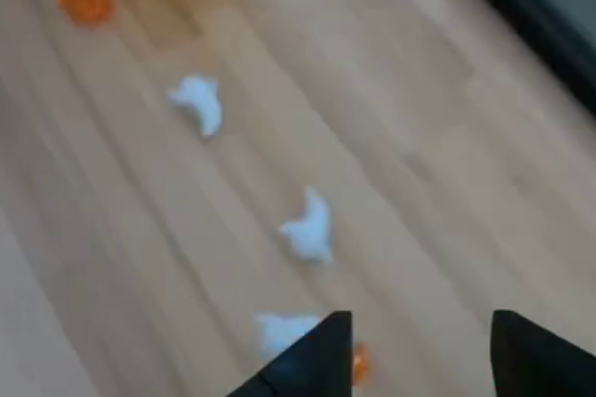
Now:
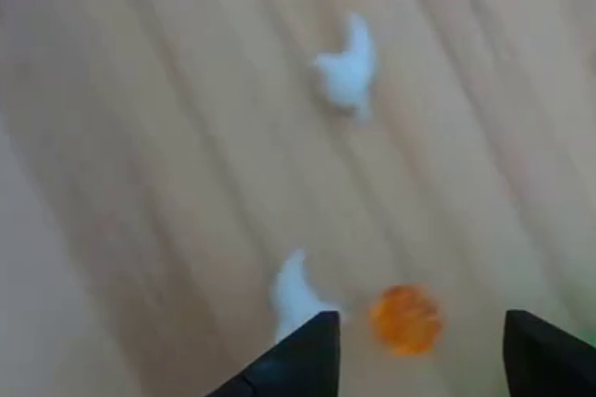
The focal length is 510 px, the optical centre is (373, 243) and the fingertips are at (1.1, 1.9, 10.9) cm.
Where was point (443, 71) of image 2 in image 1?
[389, 217]
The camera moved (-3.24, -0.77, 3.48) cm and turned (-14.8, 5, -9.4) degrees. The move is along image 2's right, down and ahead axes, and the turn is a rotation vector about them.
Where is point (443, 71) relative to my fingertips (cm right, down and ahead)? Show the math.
In image 1: (389, 217)
Lens distortion: small
With the camera's turn undone = (389, 217) rotated by (14.8, -5, 9.4) degrees = (360, 80)
Parallax in x = 360 − 443 = -83 px
Pixels from centre = 360 − 373 = -13 px
Depth = (focal length × move right − pixels from centre × move ahead) / parallax = (510 × (-3.24) − (-13) × 3.48) / (-83) = (-1652.4 − (-45.24)) / (-83) = -1607.16 / (-83) = 19.4 cm
Right of the camera = (x − centre x) × depth / focal length = (443 − 373) × 19.4 / 510 = 2.7 cm
Down from the camera = (y − centre y) × depth / focal length = (71 − 243) × 19.4 / 510 = -6.5 cm
Offset = (right, down, depth) − fingertips = (2.7, -6.5, 19.4) − (1.1, 1.9, 10.9) = (1.6, -8.4, 8.5) cm
If I closed now, would that point be between the fingertips? no
